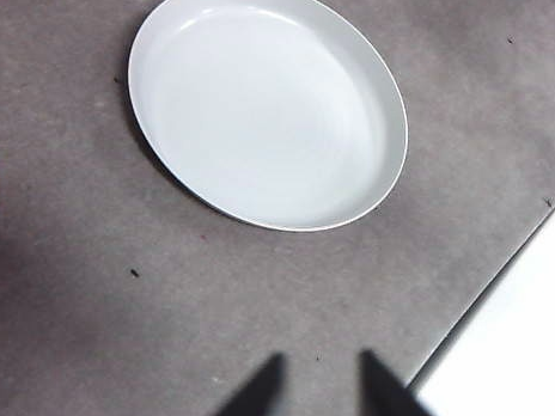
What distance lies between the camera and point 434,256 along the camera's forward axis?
0.368 m

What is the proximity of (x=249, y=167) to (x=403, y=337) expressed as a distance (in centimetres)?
14.5

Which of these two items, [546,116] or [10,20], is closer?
[10,20]

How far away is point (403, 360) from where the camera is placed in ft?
1.077

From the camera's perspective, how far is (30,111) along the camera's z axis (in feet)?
1.045

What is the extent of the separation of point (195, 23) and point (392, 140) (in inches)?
6.07

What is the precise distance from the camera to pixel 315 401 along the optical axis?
0.301 meters

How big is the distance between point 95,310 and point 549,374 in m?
0.297

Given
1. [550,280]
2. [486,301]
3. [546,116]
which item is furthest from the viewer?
[546,116]

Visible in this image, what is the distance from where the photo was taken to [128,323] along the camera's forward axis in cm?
28.8

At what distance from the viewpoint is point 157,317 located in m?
0.294

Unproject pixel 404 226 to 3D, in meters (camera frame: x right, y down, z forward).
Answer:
(0.088, 0.013, 0.370)

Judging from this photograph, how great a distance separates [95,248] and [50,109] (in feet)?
0.283

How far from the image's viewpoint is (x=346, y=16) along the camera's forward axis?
1.421 ft

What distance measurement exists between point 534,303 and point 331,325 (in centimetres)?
16.4

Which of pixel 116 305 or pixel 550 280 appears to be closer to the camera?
pixel 116 305

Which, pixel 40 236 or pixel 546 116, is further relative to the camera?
pixel 546 116

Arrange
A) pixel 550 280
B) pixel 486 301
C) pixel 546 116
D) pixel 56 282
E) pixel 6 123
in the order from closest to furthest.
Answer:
pixel 56 282 → pixel 6 123 → pixel 486 301 → pixel 550 280 → pixel 546 116

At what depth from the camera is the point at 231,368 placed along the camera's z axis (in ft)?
0.966

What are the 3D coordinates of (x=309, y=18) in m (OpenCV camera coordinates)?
(0.023, -0.137, 0.402)

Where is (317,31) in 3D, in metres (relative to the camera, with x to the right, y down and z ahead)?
(0.030, -0.129, 0.404)

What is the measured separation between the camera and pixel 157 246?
1.015ft

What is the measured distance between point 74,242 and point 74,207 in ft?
0.065
